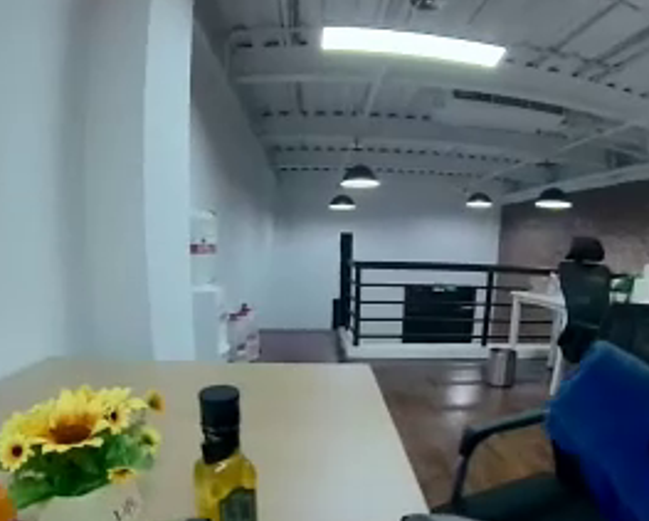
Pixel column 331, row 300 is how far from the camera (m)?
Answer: 5.013 meters.
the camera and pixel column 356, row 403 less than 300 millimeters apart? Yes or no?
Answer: No.
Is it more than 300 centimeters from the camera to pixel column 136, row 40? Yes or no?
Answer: No.
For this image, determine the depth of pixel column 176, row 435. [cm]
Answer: 56.5 centimeters.
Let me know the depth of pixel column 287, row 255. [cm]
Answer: 501.5 centimeters.
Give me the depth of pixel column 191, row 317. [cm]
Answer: 172.1 centimeters.
